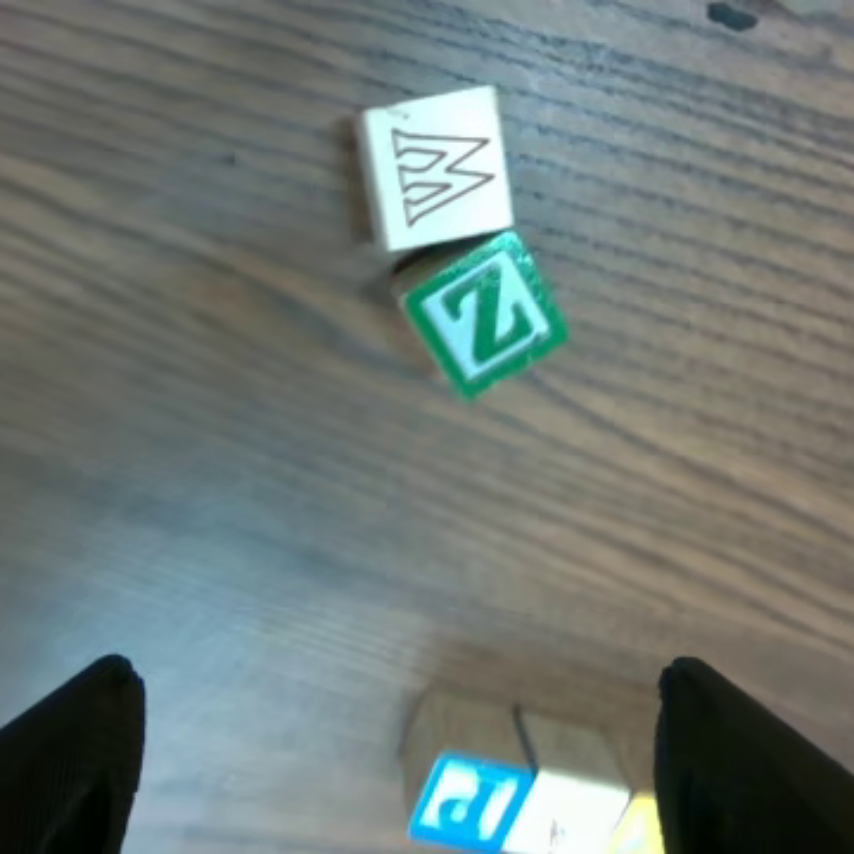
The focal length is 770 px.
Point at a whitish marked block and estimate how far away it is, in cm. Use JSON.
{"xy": [430, 141], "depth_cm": 16.4}
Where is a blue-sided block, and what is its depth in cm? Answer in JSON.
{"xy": [473, 795], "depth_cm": 21.9}
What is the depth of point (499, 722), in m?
0.237
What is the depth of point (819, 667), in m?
0.251
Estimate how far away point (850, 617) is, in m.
0.246
